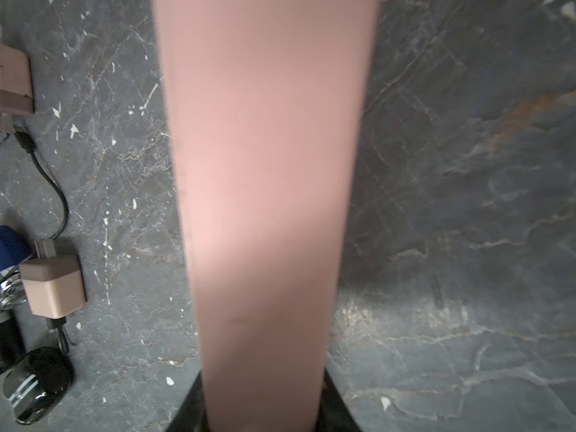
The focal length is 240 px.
- Pixel x=404, y=408 is less than 190 millimetres from camera, true?
- yes
- I want to know how far pixel x=494, y=286 is from the camera. Measure in millimetres. No need to be exact.
- about 116 millimetres
- Estimate the depth separation of pixel x=66, y=55 relative to pixel x=473, y=176. Measure in millimetres. No need to be exact.
- about 59 millimetres
- Is the camera closer to pixel x=406, y=143 than to pixel x=62, y=88?
- yes
- What is the depth value of pixel x=445, y=394, in millimetres? No need to be exact.
- about 129 millimetres
- Between pixel x=494, y=286 and pixel x=406, y=143, how far is it, in millimetres? No need to be exact.
- about 71 millimetres
